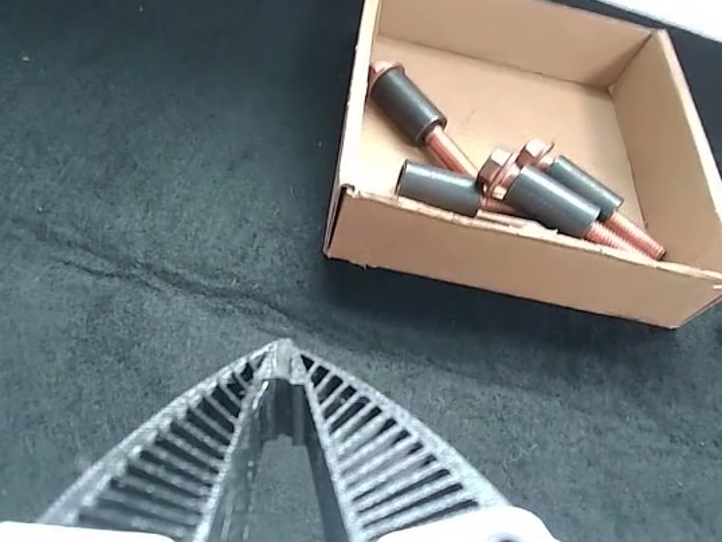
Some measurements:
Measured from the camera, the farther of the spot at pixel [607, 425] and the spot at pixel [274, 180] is the spot at pixel [274, 180].
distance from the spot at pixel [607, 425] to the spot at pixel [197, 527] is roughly 24.1 cm
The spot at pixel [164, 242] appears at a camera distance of 28.9 cm.
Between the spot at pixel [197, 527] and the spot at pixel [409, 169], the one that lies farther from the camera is the spot at pixel [409, 169].
